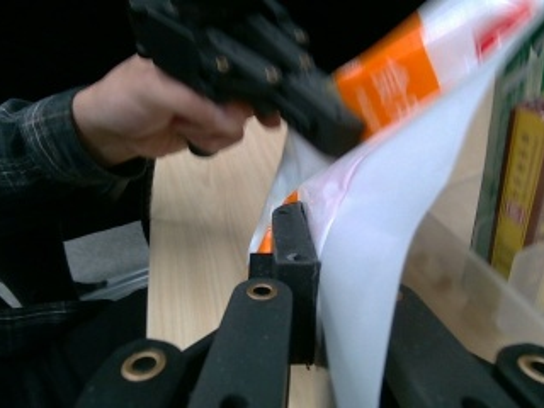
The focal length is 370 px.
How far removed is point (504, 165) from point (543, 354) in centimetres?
13.4

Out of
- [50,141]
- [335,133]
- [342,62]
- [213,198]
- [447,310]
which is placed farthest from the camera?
[342,62]

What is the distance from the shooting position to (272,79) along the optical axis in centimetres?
15.8

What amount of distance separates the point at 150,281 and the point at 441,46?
0.916 feet

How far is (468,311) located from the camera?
224mm

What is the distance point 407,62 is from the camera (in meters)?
0.131

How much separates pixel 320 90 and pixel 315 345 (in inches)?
4.31

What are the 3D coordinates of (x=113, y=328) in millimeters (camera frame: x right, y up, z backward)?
(-164, -129, -378)

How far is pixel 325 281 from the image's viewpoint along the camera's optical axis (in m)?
0.076

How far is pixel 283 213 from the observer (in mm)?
108

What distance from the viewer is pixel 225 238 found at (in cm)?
34.0

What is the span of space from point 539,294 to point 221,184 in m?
0.308

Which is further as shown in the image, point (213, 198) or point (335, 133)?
point (213, 198)

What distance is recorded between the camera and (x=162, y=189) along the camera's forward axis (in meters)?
0.444

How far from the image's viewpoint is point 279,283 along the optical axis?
0.074 metres

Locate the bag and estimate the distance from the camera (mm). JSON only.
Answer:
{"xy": [383, 254], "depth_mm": 65}

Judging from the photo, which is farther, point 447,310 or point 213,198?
point 213,198

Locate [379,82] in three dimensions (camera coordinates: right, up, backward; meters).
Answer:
(0.041, 0.046, -0.141)
